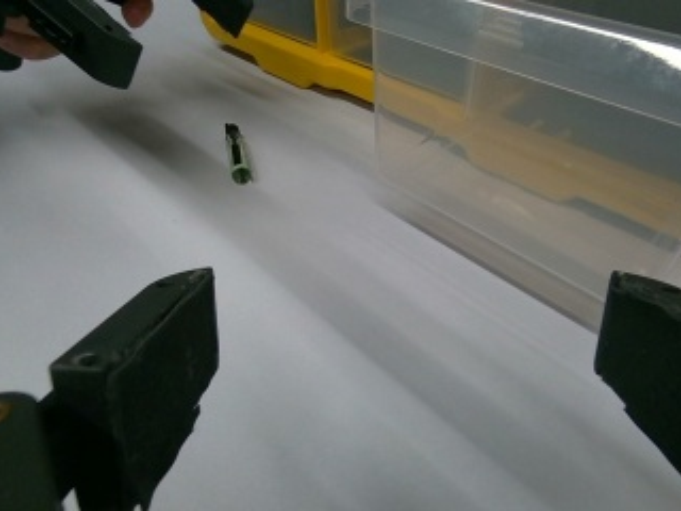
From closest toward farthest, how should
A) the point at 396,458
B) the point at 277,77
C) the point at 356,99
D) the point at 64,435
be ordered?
the point at 64,435 → the point at 396,458 → the point at 356,99 → the point at 277,77

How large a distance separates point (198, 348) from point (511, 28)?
0.345 feet

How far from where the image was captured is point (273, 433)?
0.481 ft

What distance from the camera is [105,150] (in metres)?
0.280

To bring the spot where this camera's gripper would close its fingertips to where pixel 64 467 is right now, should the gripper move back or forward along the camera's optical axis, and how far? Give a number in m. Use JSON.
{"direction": "back", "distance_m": 0.047}

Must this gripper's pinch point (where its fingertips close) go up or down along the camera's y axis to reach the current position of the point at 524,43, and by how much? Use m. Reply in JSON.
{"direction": "up", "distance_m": 0.059}

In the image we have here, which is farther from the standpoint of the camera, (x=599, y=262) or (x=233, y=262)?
(x=233, y=262)

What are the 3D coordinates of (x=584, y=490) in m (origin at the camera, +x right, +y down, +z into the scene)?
(0.070, 0.067, 0.128)

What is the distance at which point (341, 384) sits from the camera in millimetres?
158

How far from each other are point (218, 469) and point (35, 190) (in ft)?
0.644

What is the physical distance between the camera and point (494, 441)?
140 mm

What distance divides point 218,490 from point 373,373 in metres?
0.060

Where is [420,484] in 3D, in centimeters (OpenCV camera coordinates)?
(2.3, 6.6, 13.3)

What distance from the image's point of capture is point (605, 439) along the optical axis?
0.452 ft

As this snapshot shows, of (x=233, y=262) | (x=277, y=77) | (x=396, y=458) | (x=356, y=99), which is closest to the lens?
(x=396, y=458)

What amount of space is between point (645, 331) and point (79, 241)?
0.226 metres

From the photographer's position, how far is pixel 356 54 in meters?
0.290

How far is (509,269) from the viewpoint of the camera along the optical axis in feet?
0.630

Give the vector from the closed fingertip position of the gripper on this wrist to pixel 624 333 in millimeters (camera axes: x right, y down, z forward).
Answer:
(39, 8, -28)

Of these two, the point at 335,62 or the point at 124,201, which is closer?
the point at 124,201

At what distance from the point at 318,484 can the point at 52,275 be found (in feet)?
0.489

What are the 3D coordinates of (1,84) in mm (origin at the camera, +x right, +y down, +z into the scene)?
(-256, -130, 360)

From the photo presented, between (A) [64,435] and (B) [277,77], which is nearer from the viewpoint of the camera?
(A) [64,435]

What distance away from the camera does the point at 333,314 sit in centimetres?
18.0

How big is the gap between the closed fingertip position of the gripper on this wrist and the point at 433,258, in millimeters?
91

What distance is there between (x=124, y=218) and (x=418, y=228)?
0.470 feet

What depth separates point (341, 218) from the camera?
0.222m
